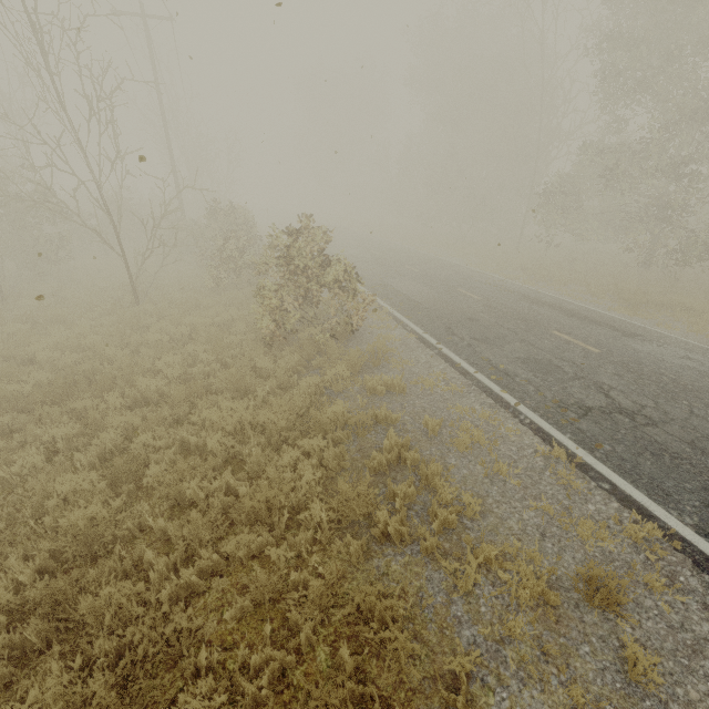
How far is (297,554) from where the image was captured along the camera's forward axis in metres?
4.52

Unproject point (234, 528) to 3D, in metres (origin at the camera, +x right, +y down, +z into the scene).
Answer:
(-1.63, 2.36, 4.79)

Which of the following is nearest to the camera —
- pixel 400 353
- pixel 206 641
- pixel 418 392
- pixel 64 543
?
pixel 206 641

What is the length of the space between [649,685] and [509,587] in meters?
1.25

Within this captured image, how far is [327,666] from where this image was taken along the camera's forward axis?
3.47 metres

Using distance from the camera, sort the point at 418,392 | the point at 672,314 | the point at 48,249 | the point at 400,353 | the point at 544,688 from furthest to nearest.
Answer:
the point at 48,249 > the point at 672,314 > the point at 400,353 > the point at 418,392 > the point at 544,688

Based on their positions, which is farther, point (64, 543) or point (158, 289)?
point (158, 289)

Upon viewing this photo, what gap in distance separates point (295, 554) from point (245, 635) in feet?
3.17

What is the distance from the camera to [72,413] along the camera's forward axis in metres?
6.62

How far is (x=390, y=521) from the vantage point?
4.51 m

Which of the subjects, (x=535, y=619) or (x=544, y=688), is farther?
(x=535, y=619)

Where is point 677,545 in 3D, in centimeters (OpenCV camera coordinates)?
(398, 235, 437)

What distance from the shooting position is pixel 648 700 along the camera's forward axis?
3.13 meters

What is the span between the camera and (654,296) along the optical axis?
1472 centimetres

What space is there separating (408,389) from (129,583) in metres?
5.74

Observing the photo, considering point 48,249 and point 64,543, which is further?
point 48,249

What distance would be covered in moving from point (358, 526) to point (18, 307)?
1466 cm

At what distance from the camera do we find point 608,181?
14219mm

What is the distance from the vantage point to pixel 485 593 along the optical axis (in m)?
3.94

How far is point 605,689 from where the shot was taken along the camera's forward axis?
3.19 metres

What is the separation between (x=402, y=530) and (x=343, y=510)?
91 cm

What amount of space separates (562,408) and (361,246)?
20145 mm
